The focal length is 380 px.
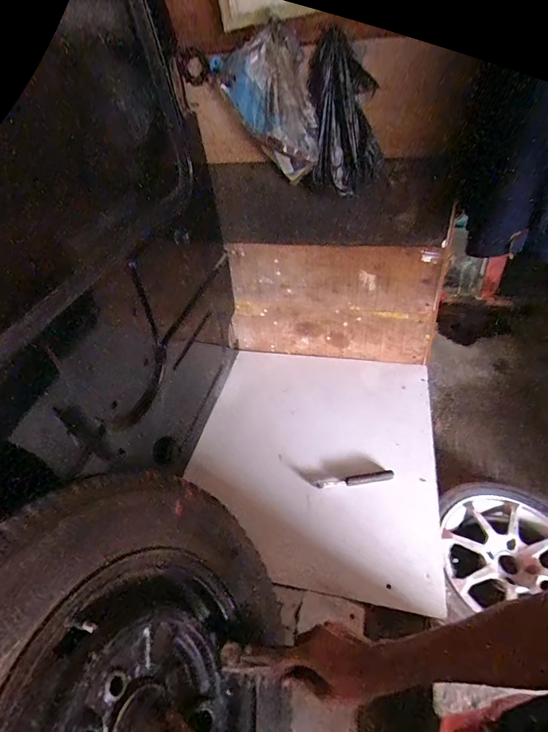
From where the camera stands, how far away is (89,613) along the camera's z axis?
388mm

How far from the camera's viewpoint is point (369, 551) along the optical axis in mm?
753

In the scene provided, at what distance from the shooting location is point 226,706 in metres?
0.463

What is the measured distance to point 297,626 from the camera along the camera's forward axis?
66.3 centimetres

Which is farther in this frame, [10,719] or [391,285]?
[391,285]

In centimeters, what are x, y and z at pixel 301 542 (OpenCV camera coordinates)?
(5.5, 35.3, 76.6)

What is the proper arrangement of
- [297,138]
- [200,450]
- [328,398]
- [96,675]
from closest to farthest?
[96,675]
[297,138]
[200,450]
[328,398]

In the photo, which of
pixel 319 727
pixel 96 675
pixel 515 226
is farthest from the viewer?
pixel 515 226

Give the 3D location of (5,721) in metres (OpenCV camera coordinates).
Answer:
(-0.213, 0.282, 0.304)

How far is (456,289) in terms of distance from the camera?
213.4cm

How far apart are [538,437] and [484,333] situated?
34.85 inches

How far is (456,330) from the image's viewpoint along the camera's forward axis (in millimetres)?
2197

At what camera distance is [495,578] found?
3.597 feet

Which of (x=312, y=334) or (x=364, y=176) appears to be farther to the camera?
(x=312, y=334)

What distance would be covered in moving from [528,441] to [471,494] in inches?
15.76

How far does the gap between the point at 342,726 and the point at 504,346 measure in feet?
6.241

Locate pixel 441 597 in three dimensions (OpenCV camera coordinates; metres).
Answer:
(0.292, 0.404, 0.669)

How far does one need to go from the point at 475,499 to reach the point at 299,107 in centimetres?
123.8

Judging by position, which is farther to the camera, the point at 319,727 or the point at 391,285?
the point at 391,285

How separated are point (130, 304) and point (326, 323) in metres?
0.551

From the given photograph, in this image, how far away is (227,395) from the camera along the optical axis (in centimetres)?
103.9

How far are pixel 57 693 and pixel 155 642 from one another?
108mm

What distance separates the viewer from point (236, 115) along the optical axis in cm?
73.1
